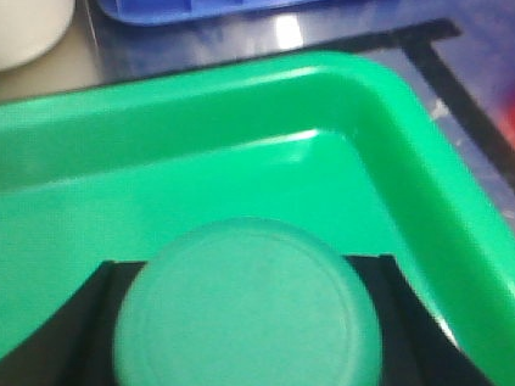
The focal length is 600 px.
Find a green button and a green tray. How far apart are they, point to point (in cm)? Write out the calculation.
Green button: at (248, 348), depth: about 7.8 cm
Green tray: at (1, 203), depth: about 24.9 cm
Gap in the image plane: about 10.0 cm
Depth gap = 24.9 - 7.8 = 17.1 cm
Straight-line distance = sqrt(gap in the image plane^2 + depth gap^2) = sqrt(10.0^2 + 17.1^2) = 19.8 cm
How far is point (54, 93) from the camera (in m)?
0.295
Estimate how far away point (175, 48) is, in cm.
31.9
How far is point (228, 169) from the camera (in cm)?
25.9
